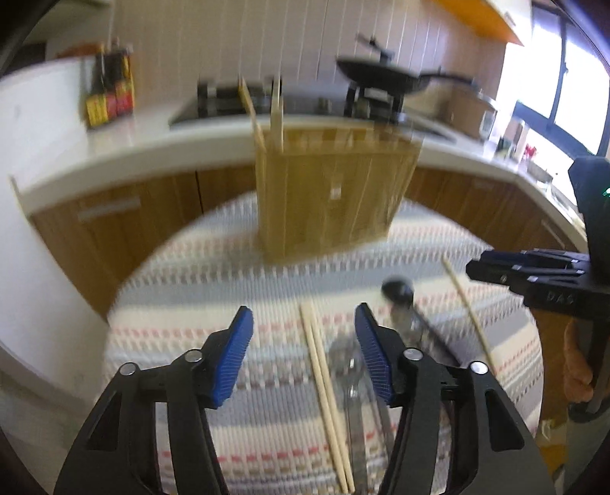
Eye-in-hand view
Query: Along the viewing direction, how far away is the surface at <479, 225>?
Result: Approx. 76.2 centimeters
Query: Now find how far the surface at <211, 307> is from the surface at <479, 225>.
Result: Approx. 98.8 centimeters
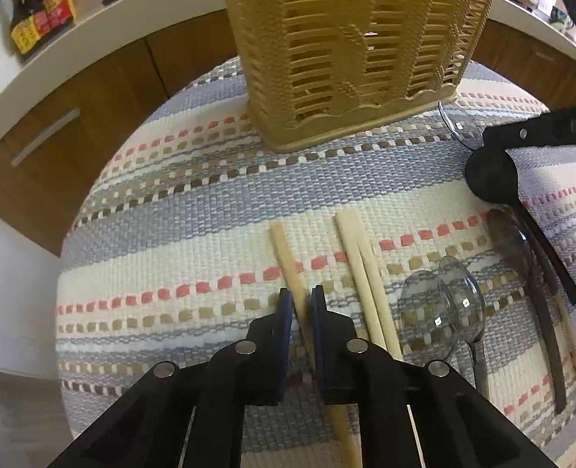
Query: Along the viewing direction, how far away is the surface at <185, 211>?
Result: Approx. 15.6 centimeters
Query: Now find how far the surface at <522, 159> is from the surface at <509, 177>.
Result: Approx. 7.5 centimeters
